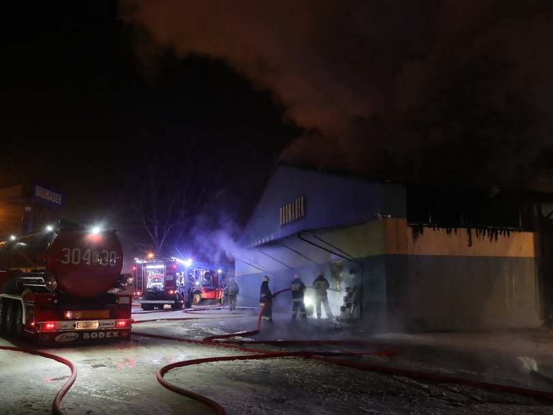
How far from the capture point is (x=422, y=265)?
507 inches

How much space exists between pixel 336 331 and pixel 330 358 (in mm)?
5044

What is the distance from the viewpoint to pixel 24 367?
7274 millimetres

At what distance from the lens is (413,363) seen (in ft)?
25.3

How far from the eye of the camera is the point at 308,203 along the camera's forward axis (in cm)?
1887

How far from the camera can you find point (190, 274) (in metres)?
26.2

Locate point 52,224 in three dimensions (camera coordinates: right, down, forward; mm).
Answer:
(-5066, 393, 10313)

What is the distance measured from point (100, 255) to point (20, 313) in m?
2.28

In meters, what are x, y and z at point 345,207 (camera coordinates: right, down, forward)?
(2.38, -0.01, 15.45)

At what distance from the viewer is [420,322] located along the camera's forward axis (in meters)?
12.5

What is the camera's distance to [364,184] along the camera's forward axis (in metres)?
14.1

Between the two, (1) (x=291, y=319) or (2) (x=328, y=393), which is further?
(1) (x=291, y=319)

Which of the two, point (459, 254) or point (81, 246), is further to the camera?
point (459, 254)

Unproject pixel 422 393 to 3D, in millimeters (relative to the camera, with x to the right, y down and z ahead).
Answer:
(1839, 2338, 5651)

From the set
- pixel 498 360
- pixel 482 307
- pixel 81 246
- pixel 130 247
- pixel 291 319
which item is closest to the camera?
pixel 498 360

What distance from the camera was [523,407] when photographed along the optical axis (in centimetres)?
507

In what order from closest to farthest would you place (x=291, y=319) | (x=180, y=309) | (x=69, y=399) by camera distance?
(x=69, y=399) < (x=291, y=319) < (x=180, y=309)

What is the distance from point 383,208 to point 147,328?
26.0 ft

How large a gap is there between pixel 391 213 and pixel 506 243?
392 cm

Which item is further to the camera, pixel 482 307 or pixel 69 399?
pixel 482 307

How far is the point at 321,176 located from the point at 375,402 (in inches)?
507

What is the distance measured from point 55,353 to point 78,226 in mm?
2683

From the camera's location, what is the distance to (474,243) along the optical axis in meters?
13.4
